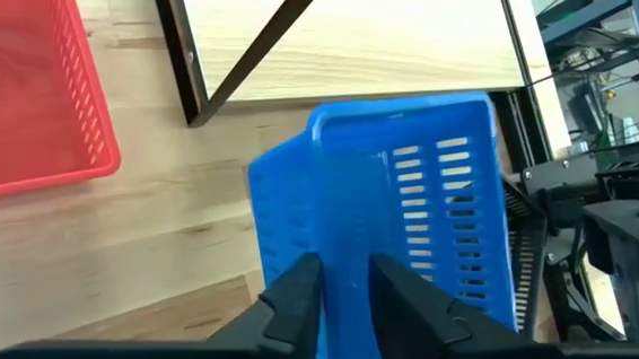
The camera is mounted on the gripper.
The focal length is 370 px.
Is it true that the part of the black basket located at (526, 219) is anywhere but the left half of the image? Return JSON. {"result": "yes"}
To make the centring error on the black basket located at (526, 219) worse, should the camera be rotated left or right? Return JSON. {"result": "left"}
